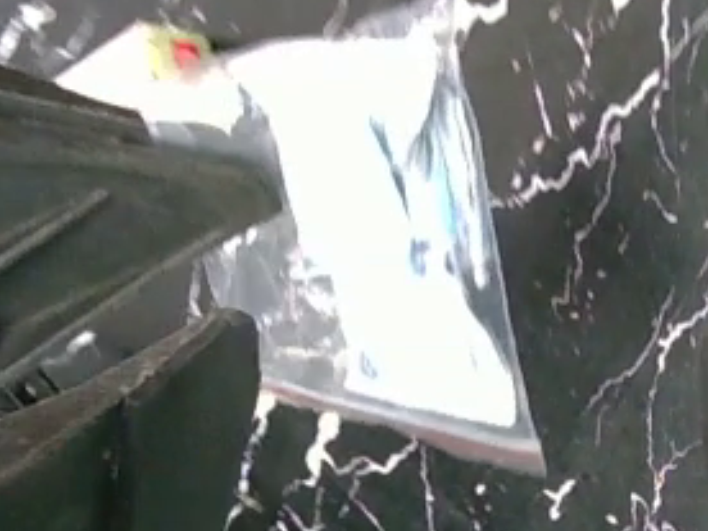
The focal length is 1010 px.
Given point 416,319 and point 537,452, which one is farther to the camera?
point 537,452

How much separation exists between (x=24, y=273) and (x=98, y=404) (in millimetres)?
135

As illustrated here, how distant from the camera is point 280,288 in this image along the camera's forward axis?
0.790 feet

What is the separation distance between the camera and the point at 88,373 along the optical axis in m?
0.489

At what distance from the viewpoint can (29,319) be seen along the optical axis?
0.239 meters

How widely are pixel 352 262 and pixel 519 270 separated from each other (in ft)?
0.401

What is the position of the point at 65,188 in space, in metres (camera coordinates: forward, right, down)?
(0.223, -0.059, -0.016)

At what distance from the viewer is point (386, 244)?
21.7 centimetres

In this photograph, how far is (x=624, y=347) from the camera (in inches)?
12.21

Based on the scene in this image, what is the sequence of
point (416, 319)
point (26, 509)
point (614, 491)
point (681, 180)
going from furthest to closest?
point (614, 491), point (681, 180), point (416, 319), point (26, 509)

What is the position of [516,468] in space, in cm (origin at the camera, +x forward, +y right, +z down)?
(33.9, 5.5, 6.8)

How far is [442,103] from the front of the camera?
202mm

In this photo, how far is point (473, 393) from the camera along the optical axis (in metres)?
0.242

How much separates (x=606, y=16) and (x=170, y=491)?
0.239 meters

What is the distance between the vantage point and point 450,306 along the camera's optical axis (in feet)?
0.735

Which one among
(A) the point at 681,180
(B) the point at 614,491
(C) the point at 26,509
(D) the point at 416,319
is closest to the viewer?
(C) the point at 26,509

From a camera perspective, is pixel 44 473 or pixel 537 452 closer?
pixel 44 473

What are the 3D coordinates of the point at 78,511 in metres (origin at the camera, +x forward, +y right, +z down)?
(0.091, -0.023, 0.021)

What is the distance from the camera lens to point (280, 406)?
1.347ft

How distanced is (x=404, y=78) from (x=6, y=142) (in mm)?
80

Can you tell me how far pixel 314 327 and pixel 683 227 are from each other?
0.401 feet

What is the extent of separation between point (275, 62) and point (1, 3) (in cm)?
34.8

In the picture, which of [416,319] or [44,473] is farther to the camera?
[416,319]
